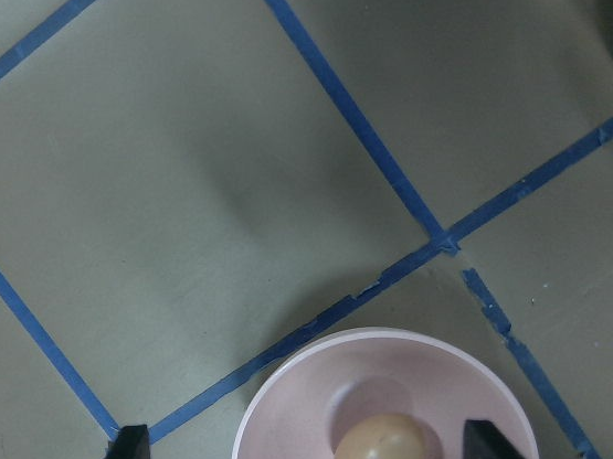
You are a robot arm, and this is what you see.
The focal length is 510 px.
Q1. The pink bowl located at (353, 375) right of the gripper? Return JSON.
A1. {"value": true}

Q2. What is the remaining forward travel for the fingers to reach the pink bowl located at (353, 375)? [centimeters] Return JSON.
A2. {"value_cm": 13.6}

